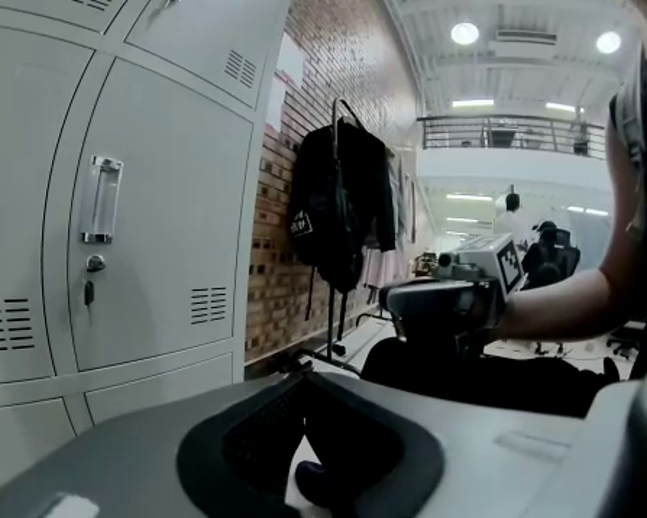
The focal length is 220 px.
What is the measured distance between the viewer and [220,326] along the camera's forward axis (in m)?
0.356

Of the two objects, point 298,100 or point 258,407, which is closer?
point 258,407

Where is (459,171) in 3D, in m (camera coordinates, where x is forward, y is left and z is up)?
(3.875, -2.723, 1.778)

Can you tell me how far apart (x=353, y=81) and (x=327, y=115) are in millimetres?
694

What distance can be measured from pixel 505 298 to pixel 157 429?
11.56 inches

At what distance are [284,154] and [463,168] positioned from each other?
420.5 cm

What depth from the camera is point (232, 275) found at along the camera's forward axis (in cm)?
37.8

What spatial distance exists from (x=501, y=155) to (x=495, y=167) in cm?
28.7

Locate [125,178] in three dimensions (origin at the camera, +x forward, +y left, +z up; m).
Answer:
(0.216, 0.255, 0.109)

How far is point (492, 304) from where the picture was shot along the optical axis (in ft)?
0.648

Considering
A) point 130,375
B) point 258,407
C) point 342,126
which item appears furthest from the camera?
point 342,126

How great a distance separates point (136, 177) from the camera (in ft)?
0.750

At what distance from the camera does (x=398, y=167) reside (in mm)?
1337

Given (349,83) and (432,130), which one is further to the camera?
(432,130)

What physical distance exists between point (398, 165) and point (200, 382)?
1.488 metres

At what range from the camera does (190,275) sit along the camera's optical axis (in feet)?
1.007

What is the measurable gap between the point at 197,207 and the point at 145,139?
127mm

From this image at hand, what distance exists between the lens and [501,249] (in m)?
0.206

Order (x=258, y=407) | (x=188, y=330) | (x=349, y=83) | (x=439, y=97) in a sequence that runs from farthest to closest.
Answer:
(x=439, y=97)
(x=349, y=83)
(x=188, y=330)
(x=258, y=407)

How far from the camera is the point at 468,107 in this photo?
3689mm

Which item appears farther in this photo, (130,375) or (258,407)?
(130,375)

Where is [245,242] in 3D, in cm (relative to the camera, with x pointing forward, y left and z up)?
(40.2, 14.9, 3.3)

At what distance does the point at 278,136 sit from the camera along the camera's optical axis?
1.144m
